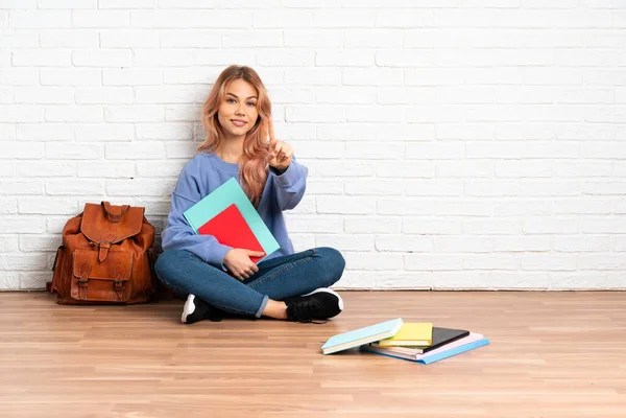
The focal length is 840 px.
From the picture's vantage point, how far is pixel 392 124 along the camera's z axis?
3590 millimetres

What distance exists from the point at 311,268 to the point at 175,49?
3.72 ft

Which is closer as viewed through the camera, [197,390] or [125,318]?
[197,390]

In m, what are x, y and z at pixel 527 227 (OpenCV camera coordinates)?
(0.93, 0.08, 3.64)

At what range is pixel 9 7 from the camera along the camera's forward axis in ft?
11.6

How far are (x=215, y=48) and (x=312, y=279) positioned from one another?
3.61ft

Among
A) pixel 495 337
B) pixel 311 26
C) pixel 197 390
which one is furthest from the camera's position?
pixel 311 26

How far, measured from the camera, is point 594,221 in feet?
11.9

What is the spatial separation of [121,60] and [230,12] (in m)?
0.50

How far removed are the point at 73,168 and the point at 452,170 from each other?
163cm

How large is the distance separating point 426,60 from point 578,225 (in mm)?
969

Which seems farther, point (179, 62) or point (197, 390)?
point (179, 62)

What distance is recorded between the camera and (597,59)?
3.57 meters

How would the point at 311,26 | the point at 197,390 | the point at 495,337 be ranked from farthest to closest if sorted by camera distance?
the point at 311,26 → the point at 495,337 → the point at 197,390

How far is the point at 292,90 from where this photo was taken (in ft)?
11.7

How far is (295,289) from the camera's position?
3156 mm

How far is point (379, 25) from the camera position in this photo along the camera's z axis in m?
3.54

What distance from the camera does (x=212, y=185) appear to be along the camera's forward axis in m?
3.38

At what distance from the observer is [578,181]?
362cm

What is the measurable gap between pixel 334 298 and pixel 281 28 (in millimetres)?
1202

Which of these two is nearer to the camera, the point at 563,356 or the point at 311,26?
the point at 563,356

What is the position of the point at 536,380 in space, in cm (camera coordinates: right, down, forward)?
(61, 46, 228)

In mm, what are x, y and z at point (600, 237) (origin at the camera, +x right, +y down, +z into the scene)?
(1241, 124, 3637)
